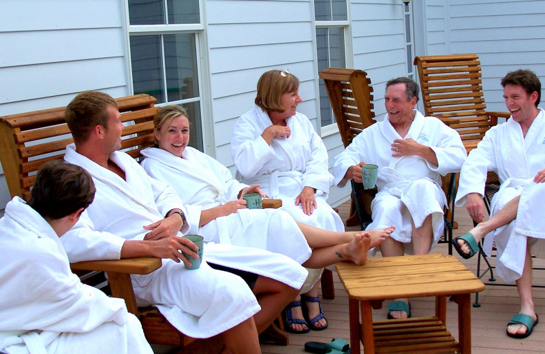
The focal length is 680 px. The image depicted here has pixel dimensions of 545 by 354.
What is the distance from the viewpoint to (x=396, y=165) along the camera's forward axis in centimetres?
387

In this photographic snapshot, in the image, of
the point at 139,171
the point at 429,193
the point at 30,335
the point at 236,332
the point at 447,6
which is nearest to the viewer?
the point at 30,335

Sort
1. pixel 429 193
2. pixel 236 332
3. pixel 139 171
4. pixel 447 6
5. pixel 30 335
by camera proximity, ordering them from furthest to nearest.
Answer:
pixel 447 6, pixel 429 193, pixel 139 171, pixel 236 332, pixel 30 335

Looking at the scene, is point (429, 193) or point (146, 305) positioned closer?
point (146, 305)

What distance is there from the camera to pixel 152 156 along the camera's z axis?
10.6 ft

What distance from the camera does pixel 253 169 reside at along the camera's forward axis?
3.70m

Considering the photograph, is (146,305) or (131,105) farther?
(131,105)

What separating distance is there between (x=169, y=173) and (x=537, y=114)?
2.01 metres

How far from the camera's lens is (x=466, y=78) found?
6344 mm

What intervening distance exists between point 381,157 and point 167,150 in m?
1.31

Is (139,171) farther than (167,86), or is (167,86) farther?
(167,86)

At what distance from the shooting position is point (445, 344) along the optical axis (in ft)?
8.88

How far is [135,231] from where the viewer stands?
2.75m

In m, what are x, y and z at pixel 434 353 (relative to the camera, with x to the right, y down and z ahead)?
(0.63, 0.68, 2.65)

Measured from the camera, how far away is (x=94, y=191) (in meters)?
2.10

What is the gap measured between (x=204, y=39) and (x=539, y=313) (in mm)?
2453

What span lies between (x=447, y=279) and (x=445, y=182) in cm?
151

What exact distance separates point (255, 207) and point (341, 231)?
0.53 metres

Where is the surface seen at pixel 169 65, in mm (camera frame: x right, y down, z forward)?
(-599, -650, 3973)

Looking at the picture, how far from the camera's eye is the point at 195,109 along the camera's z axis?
13.9 ft

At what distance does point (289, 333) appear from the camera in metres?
3.36

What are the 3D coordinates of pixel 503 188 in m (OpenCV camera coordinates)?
(1.22, 0.06, 3.60)

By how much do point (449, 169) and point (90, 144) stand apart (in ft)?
6.53
